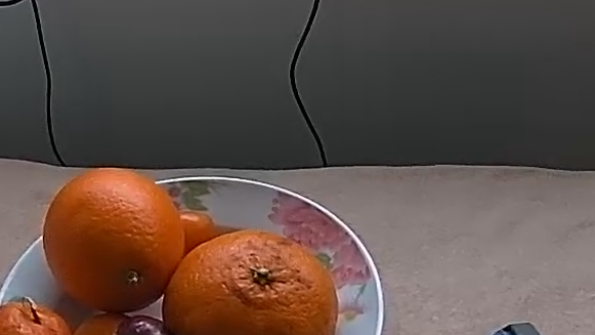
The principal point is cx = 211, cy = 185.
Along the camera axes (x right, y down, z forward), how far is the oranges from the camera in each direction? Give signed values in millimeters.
[-43, 39, 259]
